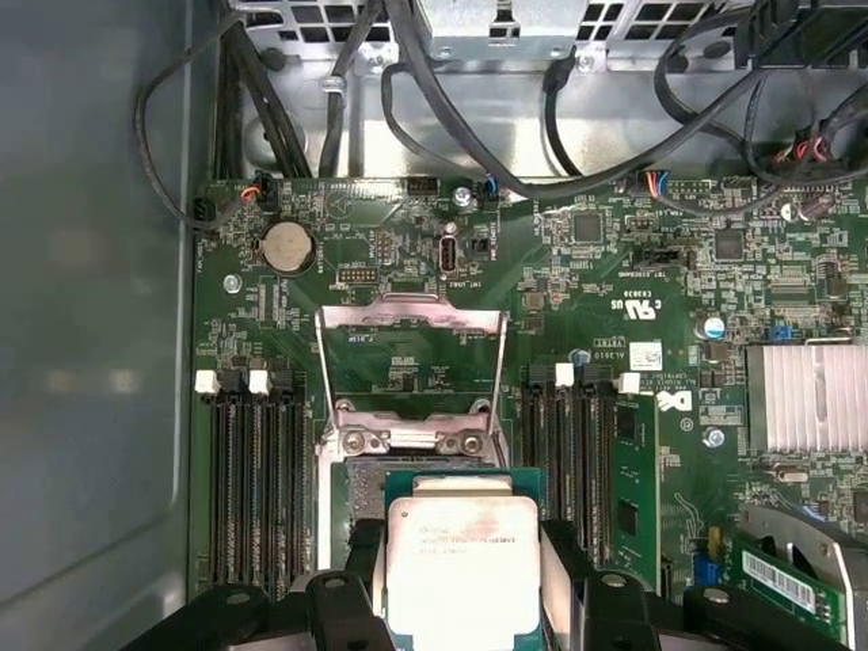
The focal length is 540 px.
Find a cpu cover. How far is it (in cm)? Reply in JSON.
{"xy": [407, 313], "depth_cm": 21.8}
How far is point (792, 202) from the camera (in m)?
0.221
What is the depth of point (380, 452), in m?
0.211
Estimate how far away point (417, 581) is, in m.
0.151
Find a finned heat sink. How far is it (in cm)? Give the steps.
Location: (809, 399)
Edge pixels: (815, 346), (815, 450)
Size in pixels = 450 - 346 = 104 px
Real size ≈ 4.0 cm
Depth = focal length · real size / size in pixels = 540 · 4.0 / 104 = 20.8 cm
